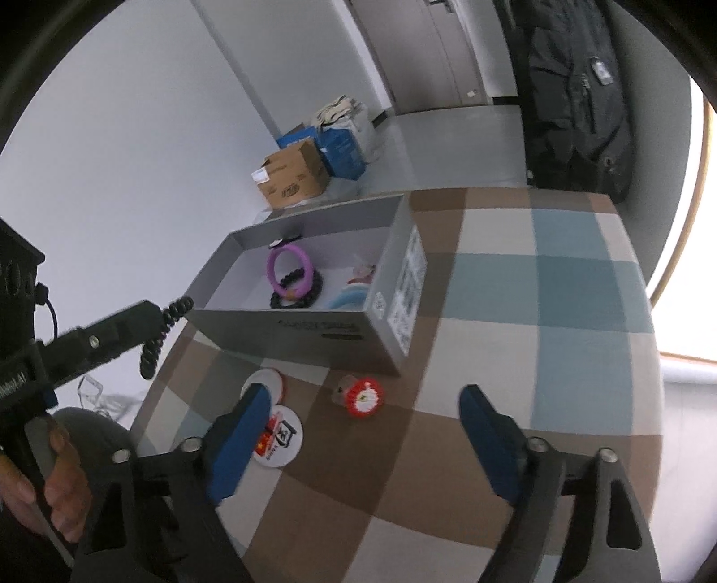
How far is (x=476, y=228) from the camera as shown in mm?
211

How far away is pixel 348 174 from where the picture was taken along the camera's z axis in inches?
49.78

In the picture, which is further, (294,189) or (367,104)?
(367,104)

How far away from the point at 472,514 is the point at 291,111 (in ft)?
5.525

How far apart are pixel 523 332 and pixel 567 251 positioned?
8.2cm

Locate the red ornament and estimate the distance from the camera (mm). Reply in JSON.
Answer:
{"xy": [362, 397], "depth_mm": 143}

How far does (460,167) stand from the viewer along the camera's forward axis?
3.586 feet

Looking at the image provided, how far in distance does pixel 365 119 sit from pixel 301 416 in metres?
1.596

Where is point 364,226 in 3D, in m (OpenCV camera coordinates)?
(-0.001, -0.062, 0.195)

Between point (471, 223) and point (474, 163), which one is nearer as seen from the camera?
point (471, 223)

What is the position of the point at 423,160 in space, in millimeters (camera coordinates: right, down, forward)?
(292, -780, 1251)

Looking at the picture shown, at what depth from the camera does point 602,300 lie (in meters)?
0.129

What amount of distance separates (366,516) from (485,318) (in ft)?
0.434

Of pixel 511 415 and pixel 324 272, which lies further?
pixel 324 272

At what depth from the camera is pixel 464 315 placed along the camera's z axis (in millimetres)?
167

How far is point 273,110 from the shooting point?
1.093 m

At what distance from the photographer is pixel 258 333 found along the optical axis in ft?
0.549

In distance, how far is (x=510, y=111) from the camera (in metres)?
1.424
